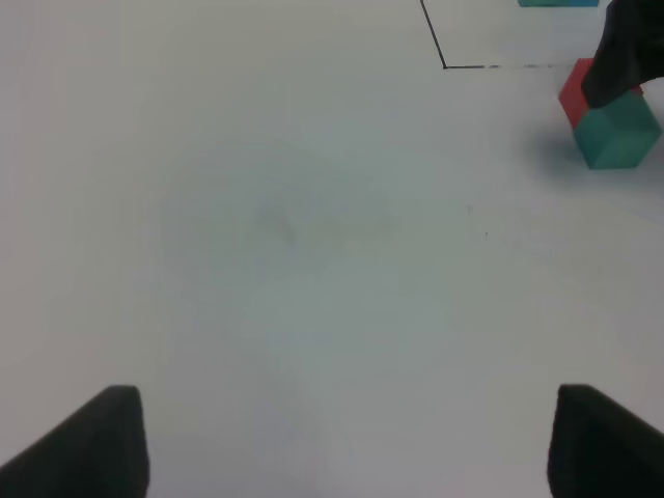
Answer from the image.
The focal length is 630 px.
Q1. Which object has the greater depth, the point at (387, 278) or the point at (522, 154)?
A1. the point at (522, 154)

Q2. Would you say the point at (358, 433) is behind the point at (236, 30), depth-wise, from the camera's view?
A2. no

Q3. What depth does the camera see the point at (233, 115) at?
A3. 48.0 centimeters

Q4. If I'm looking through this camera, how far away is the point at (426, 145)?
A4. 48.3 centimeters

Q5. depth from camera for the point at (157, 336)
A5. 37.1 centimeters

